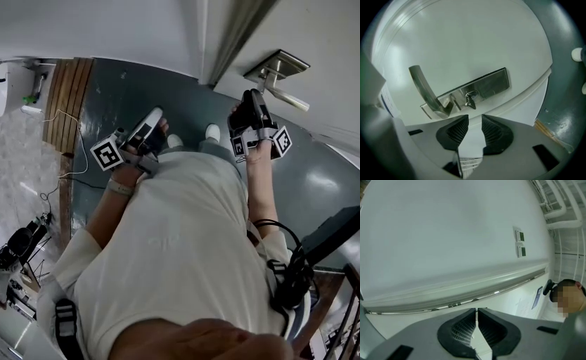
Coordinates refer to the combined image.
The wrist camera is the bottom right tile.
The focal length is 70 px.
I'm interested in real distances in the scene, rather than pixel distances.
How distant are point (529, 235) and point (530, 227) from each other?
0.085 m

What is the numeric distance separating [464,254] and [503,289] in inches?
11.23

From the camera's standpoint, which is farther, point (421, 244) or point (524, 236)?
point (524, 236)

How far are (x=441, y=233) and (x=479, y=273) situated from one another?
0.254 metres

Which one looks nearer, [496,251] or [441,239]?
[441,239]

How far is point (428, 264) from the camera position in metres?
0.269

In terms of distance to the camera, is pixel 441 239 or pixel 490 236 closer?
pixel 441 239

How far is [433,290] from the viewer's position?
27.2cm

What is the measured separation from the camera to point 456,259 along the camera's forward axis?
29.6cm

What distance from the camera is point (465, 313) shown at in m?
0.080

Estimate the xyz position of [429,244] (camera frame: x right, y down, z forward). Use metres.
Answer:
(-0.192, -0.115, 0.259)

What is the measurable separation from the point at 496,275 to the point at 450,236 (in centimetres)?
29.5

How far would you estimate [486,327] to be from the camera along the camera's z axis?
7.2 cm

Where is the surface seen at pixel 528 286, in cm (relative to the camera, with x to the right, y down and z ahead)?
(41.7, 12.3, 40.0)

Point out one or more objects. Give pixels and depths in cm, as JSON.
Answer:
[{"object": "switch panel", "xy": [520, 236], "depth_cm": 36.2}]

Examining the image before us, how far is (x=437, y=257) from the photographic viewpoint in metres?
0.275

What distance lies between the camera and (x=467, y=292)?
1.024ft

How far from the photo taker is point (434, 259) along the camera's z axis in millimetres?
274
